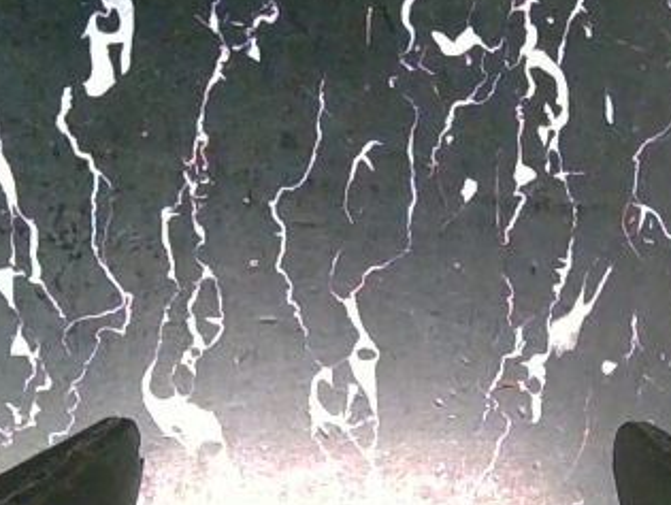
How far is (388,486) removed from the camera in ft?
0.965

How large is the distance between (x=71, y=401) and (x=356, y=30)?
0.479 ft

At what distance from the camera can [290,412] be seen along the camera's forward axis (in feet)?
0.921

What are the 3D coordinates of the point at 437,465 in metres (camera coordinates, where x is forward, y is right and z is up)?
(0.298, 0.037, -0.078)

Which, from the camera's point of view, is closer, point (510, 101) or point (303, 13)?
point (303, 13)

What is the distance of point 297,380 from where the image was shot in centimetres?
28.0

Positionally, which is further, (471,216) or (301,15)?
(471,216)

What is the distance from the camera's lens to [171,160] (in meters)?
0.260

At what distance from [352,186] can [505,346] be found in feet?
0.268

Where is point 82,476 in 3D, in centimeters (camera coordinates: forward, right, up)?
(12.1, -3.7, -3.3)

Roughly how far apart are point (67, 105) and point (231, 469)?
0.413ft

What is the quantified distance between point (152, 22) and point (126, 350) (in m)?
0.099

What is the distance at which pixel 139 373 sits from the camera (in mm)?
266

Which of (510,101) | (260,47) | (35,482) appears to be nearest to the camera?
(35,482)

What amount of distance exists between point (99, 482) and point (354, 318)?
16.1cm

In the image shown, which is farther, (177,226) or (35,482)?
(177,226)

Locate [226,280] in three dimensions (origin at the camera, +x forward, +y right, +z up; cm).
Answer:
(26.9, -3.4, -0.9)

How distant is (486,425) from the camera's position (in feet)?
0.989

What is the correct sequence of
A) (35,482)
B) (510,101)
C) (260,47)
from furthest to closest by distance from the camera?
(510,101) → (260,47) → (35,482)

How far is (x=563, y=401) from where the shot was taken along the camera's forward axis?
30.8 centimetres

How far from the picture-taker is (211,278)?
10.54 inches

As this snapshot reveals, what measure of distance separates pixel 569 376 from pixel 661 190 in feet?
0.251

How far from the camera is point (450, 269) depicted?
28.8 cm
